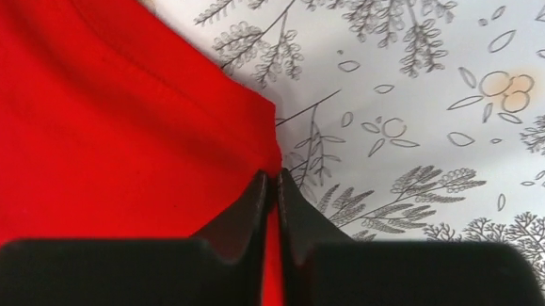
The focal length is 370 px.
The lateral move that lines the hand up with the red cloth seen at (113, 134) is 3 in to the left.
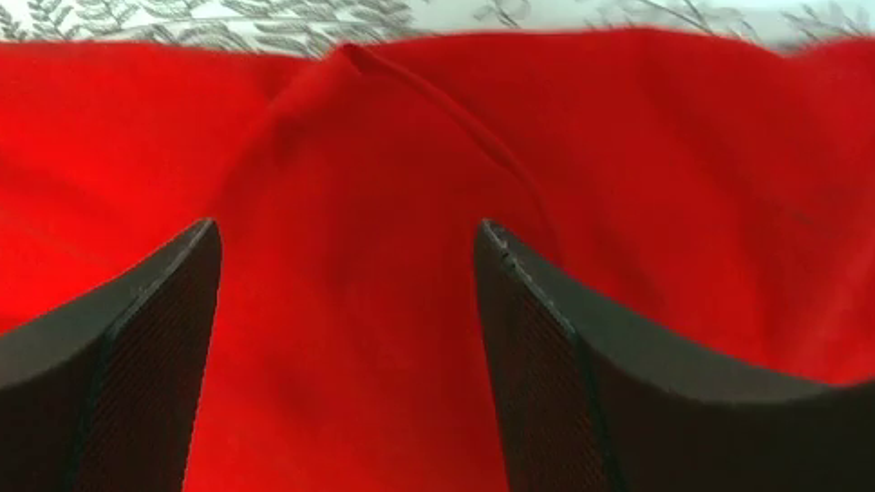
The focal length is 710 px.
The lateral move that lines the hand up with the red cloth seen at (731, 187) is 4 in to the right.
